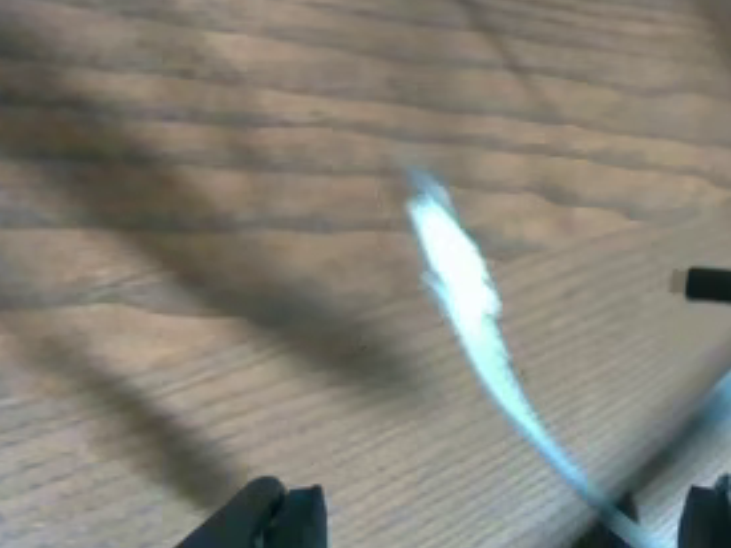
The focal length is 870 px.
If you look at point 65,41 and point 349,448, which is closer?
point 65,41

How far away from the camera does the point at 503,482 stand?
261 millimetres

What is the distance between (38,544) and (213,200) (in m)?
0.08

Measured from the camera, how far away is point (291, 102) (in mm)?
221

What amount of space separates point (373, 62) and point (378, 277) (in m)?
0.06

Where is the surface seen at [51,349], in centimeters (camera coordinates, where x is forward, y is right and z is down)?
(17.6, -5.8, 1.4)

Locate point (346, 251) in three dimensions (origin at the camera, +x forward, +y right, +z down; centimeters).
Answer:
(22.9, -0.4, -0.6)

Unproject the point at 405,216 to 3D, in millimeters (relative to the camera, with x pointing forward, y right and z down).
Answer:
(245, 12, -16)

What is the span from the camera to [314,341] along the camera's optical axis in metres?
0.22

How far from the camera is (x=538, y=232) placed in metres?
0.29

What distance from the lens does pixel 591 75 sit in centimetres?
32.2

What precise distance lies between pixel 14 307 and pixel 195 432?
46 millimetres

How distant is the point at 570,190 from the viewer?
0.993 ft

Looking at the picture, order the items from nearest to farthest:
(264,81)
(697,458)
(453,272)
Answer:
(264,81), (453,272), (697,458)

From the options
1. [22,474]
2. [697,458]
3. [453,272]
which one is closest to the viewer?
[22,474]

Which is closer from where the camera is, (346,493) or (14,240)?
(14,240)

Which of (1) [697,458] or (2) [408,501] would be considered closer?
(2) [408,501]

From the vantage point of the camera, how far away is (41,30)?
0.592 feet

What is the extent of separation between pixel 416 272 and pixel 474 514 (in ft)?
0.23

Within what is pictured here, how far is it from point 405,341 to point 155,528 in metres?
0.08

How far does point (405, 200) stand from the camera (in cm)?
24.5

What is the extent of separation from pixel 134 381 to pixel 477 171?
12.7 cm

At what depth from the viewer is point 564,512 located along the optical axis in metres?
0.28
